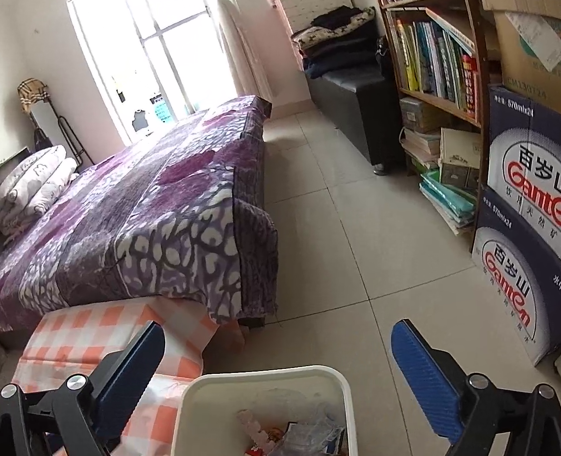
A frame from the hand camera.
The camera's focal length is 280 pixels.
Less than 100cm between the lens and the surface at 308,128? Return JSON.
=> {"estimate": false}
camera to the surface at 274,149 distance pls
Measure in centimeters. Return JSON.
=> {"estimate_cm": 172.4}
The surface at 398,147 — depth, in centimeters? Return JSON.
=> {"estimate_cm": 101.0}
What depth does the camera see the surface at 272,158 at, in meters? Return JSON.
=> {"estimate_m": 1.615}
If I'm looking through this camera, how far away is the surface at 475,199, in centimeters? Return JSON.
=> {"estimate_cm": 60.9}
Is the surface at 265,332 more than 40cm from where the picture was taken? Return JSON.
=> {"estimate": true}
